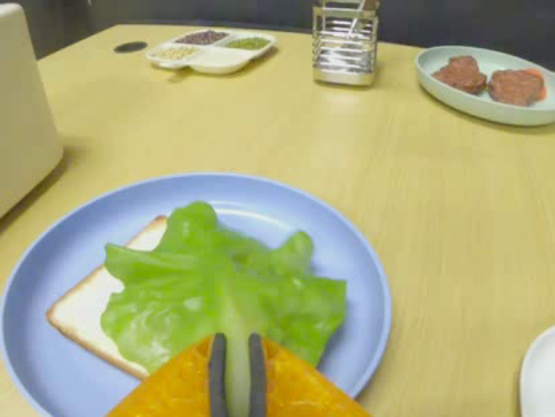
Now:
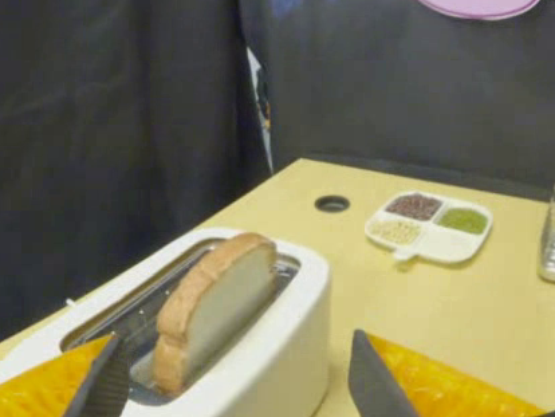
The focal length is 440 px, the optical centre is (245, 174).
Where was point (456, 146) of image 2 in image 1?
[263, 4]
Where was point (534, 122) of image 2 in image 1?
out of view
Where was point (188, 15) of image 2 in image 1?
out of view
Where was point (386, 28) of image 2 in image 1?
out of view
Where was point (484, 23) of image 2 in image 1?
out of view
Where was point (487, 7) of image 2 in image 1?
out of view
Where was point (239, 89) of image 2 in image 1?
out of view
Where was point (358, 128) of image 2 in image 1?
out of view
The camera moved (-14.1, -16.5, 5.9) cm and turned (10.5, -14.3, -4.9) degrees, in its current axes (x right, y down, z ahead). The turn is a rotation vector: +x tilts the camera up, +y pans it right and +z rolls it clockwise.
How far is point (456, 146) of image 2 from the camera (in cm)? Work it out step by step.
Match in image 1: (263, 4)
Lens distortion: too large to triangulate
Depth ≈ 80.1 cm
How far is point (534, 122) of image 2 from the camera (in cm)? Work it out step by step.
Match in image 1: out of view, so can't triangulate
Depth ≈ 68.7 cm
